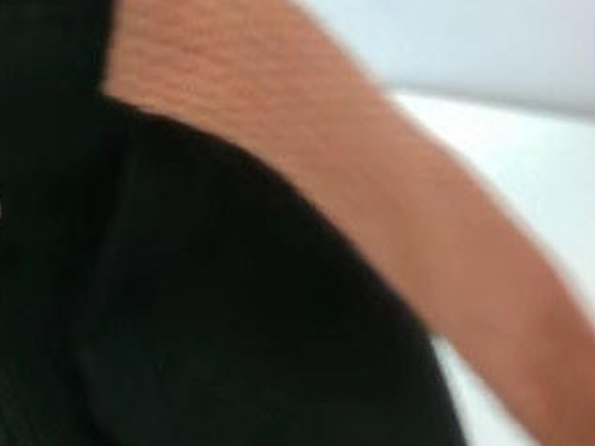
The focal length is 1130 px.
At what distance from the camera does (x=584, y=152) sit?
27.73 inches

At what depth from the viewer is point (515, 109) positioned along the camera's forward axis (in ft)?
2.459

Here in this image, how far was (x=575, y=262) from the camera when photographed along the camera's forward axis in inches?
24.08

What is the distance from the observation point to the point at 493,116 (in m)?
0.778

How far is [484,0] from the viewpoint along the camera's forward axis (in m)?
0.724

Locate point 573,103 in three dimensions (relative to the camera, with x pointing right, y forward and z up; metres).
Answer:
(0.167, 0.710, 0.073)

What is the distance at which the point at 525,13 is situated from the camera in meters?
0.704

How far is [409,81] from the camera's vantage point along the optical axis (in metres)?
0.812

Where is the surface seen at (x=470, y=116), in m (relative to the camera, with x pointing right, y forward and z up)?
(0.118, 0.787, 0.073)

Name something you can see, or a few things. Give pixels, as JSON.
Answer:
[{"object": "handle strap", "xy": [331, 129]}]

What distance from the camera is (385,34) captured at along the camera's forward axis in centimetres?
81.0
